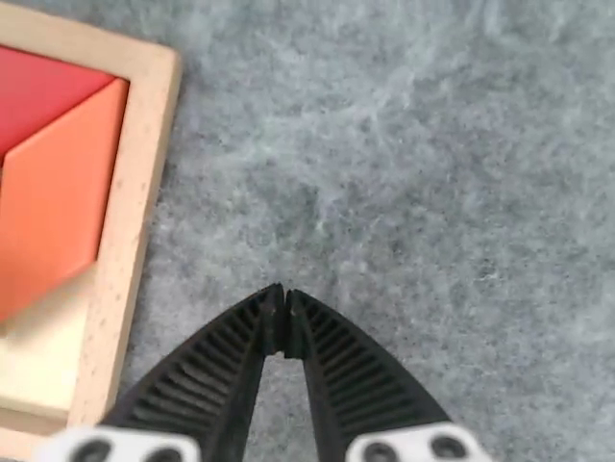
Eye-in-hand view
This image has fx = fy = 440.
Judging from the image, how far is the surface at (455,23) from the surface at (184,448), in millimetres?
118 millimetres

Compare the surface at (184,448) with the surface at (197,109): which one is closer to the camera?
The surface at (184,448)

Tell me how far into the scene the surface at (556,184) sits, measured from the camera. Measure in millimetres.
125 millimetres

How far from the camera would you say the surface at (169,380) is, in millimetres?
90 millimetres

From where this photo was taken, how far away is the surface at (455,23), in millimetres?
117 millimetres

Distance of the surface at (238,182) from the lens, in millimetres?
123 millimetres

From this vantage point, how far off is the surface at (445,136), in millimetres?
122 millimetres

